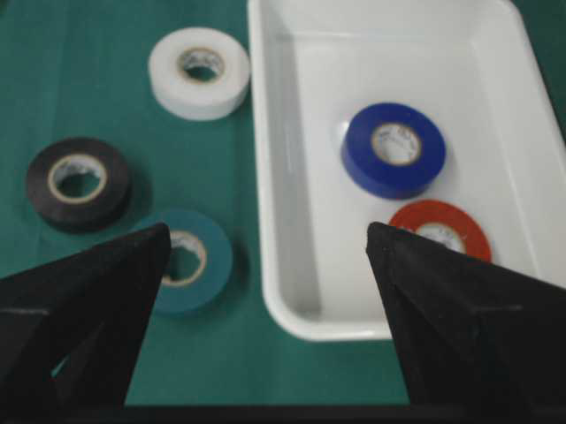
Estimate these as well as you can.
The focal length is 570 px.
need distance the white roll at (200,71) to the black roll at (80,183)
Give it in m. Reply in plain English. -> I get 0.131 metres.
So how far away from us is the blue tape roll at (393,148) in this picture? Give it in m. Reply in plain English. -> It's 0.428 metres away.
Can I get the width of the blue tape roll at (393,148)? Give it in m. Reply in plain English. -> Probably around 0.071 metres.
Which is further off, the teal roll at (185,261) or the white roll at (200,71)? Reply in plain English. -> The white roll is the farther one.
